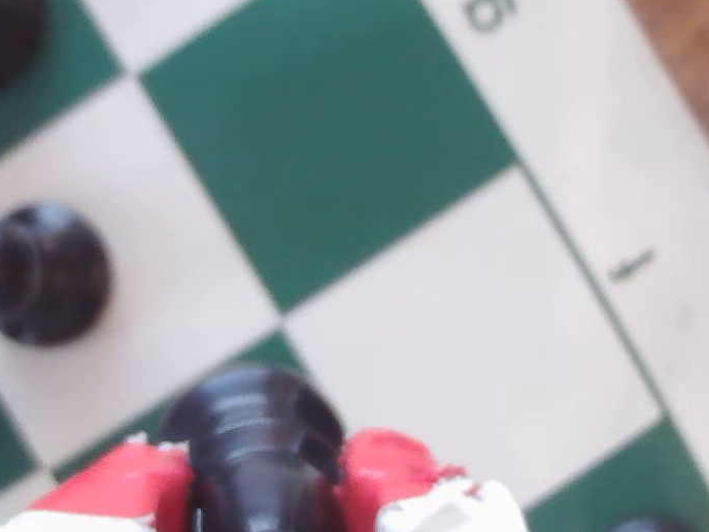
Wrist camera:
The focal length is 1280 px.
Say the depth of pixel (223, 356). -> 16.5 centimeters
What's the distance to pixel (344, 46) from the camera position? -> 16.5 centimeters
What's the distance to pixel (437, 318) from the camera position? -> 16.5 centimeters
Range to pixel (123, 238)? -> 16.6 centimeters
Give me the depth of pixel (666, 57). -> 16.4 centimeters
